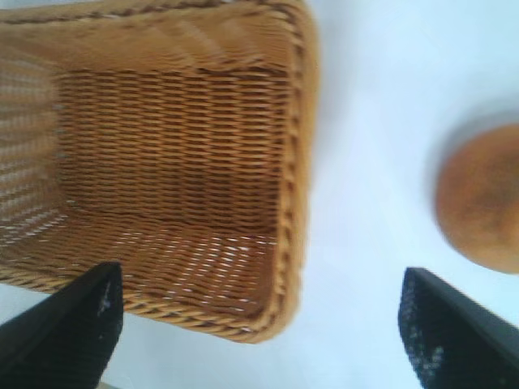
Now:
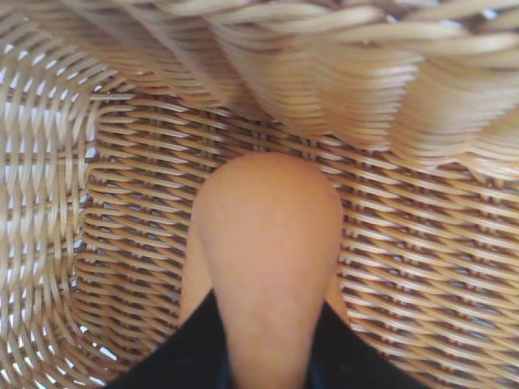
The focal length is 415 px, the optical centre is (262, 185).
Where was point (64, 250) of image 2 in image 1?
[44, 159]
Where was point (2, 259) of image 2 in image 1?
[12, 164]
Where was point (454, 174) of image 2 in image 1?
[196, 72]
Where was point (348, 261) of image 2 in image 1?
[167, 128]
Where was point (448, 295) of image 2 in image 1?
[214, 133]
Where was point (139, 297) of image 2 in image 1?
[83, 175]
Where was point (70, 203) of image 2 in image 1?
[41, 134]
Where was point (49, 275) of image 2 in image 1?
[39, 173]
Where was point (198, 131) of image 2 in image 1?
[87, 80]
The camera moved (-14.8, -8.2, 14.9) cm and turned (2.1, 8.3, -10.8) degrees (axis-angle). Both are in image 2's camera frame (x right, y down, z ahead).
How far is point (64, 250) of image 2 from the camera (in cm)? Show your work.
Same point in image 1: (44, 159)
Lens distortion: small
Corrected for the turn = (44, 159) rotated by (-2.1, -8.3, 10.8) degrees = (-30, 123)
Shift in y = 123 - 250 = -127 px
Pixels from centre = 123 - 185 = -62 px
Depth = (focal length * move down - pixels from centre * move ahead) / shift = (415 * (-8.2) - (-62) * 14.9) / (-127) = (-3403 - (-923.8)) / (-127) = -2479.2 / (-127) = 19.5 cm
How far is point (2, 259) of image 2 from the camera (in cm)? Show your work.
Same point in image 1: (12, 164)
Lens distortion: small
Corrected for the turn = (12, 164) rotated by (-2.1, -8.3, 10.8) degrees = (-69, 120)
Shift in y = 120 - 259 = -139 px
Pixels from centre = 120 - 185 = -65 px
Depth = (focal length * move down - pixels from centre * move ahead) / shift = (415 * (-8.2) - (-65) * 14.9) / (-139) = (-3403 - (-968.5)) / (-139) = -2434.5 / (-139) = 17.5 cm
